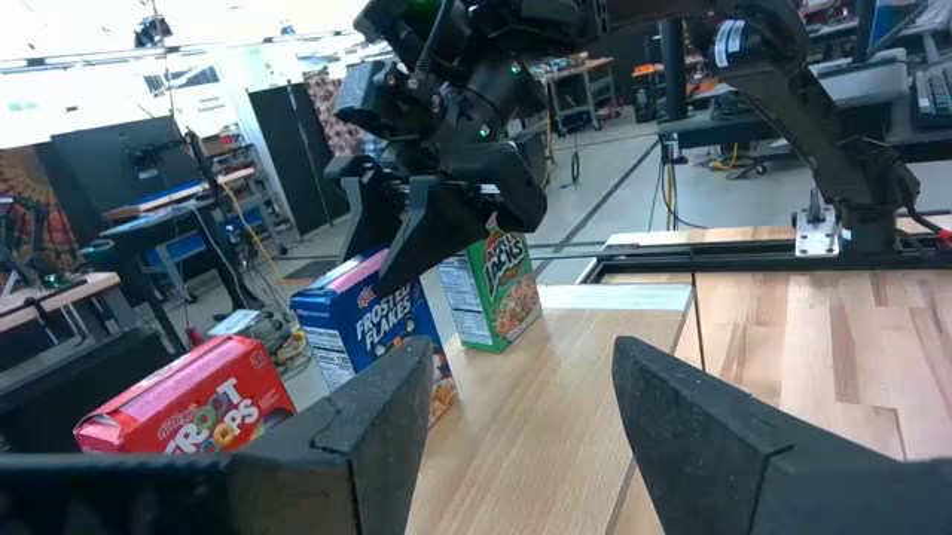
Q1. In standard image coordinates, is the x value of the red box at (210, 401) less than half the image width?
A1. yes

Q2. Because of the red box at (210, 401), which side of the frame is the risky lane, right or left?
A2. left

